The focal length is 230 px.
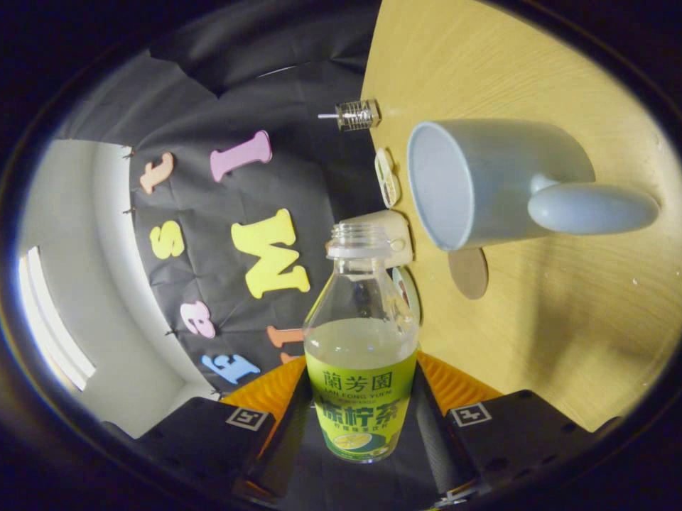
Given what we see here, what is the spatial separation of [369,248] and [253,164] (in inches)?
33.46

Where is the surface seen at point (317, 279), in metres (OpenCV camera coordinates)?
(-0.090, 0.104, 0.850)

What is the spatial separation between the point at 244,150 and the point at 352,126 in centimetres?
49.7

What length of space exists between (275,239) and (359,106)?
594 mm

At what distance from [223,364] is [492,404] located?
1.443 meters

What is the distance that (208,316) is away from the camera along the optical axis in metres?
0.960

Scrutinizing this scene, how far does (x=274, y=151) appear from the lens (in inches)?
29.34

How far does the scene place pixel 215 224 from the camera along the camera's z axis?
857 millimetres

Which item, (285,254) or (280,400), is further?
(285,254)

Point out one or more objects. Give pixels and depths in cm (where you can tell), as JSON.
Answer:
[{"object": "light wooden table", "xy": [562, 319]}, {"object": "round coaster", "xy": [469, 272]}, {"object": "pale wall", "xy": [114, 340]}, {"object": "cup", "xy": [491, 184]}, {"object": "bottle", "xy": [361, 340], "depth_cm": 9.6}]

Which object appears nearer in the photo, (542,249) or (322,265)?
(542,249)

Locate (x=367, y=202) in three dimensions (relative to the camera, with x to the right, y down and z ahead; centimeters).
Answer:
(8.7, -20.4, 74.7)

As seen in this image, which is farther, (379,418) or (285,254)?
(285,254)

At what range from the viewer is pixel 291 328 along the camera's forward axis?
927 millimetres

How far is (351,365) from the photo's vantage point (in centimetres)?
9.2

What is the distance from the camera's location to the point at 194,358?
109.1 cm

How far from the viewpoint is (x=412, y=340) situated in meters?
0.102

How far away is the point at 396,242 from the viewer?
455mm
